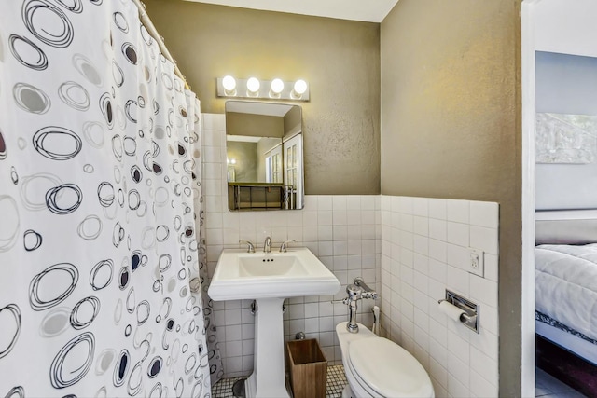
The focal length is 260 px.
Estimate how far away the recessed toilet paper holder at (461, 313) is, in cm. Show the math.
Opposite edges: (438, 300), (479, 322)
Physical size ≈ 20.5 cm
Size in pixels = √((479 − 438)² + (322 − 300)²) = 47 px
Distance = focal length × physical size ÷ size in pixels = 260 × 20.5 ÷ 47 = 113.4 cm
